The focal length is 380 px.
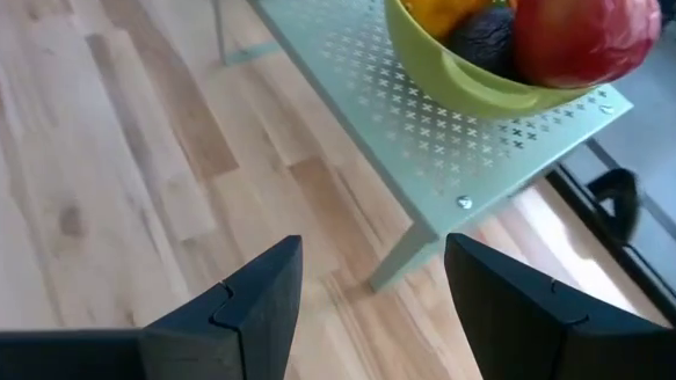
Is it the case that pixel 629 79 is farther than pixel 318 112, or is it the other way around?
pixel 629 79

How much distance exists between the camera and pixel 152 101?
40.5 cm

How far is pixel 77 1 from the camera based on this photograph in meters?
0.449

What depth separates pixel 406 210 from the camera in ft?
0.772

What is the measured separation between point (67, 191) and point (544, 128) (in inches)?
16.26

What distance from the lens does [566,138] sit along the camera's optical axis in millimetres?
277

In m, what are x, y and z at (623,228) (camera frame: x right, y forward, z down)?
(0.314, 0.403, 0.043)

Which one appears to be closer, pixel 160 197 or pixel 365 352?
pixel 365 352

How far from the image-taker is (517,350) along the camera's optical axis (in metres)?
0.071

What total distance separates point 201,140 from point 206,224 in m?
0.095

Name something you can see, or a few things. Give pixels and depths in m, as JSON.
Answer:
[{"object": "green strainer bowl", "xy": [475, 85], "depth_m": 0.190}]

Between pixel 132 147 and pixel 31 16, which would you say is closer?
pixel 132 147

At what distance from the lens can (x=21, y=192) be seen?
1.103 feet

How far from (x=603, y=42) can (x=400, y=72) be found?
0.142m

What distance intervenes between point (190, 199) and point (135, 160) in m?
0.070

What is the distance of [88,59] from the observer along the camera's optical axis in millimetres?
414

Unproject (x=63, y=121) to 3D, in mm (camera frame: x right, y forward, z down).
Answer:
(-274, 375, -69)

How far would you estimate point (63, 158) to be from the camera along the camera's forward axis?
358 mm
